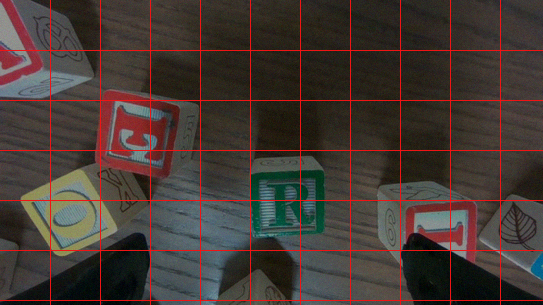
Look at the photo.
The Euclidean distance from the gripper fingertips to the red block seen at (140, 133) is 66 mm.
